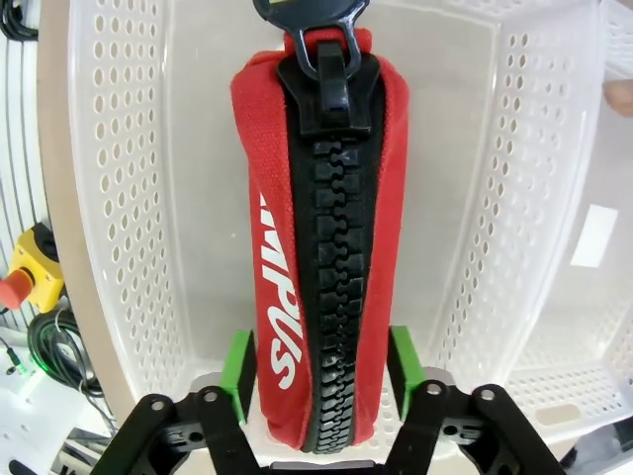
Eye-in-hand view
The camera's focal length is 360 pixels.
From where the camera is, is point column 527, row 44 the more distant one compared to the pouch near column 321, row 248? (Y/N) Y.
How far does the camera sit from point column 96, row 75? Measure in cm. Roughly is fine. 12 centimeters.
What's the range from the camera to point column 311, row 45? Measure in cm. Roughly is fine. 10 centimeters.
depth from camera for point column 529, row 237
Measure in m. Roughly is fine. 0.16 meters.
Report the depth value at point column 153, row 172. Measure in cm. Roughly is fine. 18 centimeters.
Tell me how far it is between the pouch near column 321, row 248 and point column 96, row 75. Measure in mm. 119 millimeters.
